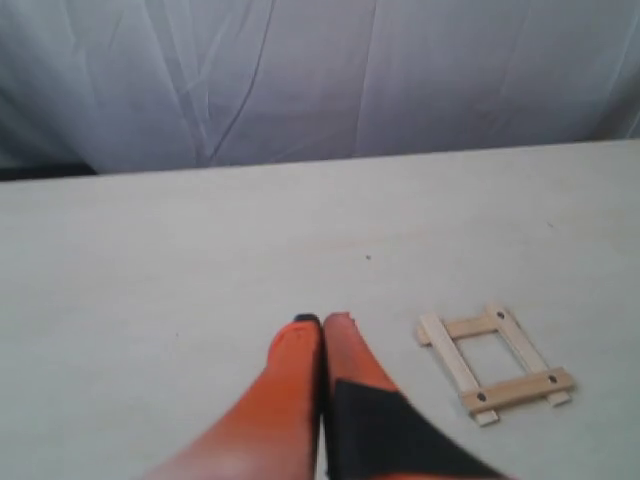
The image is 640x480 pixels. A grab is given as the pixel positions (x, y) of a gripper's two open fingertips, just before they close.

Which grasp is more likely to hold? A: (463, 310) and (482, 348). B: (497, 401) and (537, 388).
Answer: A

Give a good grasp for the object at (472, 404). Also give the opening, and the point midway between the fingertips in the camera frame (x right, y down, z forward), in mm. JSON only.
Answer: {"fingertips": [[497, 362], [534, 336]], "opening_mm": 58, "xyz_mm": [192, 128, 482]}

